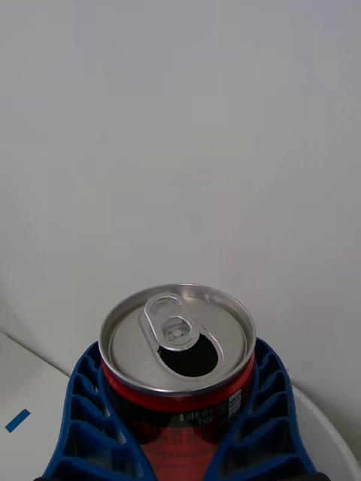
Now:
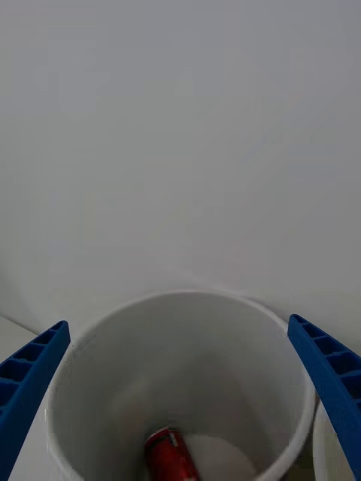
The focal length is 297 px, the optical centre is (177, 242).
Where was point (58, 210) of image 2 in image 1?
[56, 246]
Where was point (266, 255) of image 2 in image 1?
[314, 341]
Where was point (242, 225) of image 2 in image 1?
[284, 302]
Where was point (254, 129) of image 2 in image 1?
[311, 192]
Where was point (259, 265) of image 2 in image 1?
[303, 349]
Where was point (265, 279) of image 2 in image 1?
[310, 364]
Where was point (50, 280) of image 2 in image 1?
[52, 313]
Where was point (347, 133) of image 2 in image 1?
out of view
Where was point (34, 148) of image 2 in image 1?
[25, 177]
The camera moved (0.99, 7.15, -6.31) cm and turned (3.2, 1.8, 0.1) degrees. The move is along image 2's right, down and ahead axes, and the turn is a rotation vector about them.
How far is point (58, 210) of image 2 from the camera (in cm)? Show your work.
Same point in image 1: (56, 246)
Lens distortion: small
Without the rotation = (56, 246) rotated by (-3.2, -1.8, -0.1) degrees = (45, 263)
Shift in y = 263 - 210 = 53 px
Pixels from centre = 263 - 242 = 21 px
Depth = (focal length * move down - pixels from centre * move ahead) / shift = (297 * 7.15 - 21 * (-6.31)) / 53 = (2123.55 - (-132.51)) / 53 = 2256.06 / 53 = 42.6 cm
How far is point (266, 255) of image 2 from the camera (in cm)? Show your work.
Same point in image 1: (314, 341)
Lens distortion: small
Without the rotation = (314, 341) rotated by (-3.2, -1.8, -0.1) degrees = (306, 358)
Shift in y = 358 - 255 = 103 px
Pixels from centre = 358 - 242 = 116 px
Depth = (focal length * move down - pixels from centre * move ahead) / shift = (297 * 7.15 - 116 * (-6.31)) / 103 = (2123.55 - (-731.96)) / 103 = 2855.51 / 103 = 27.7 cm
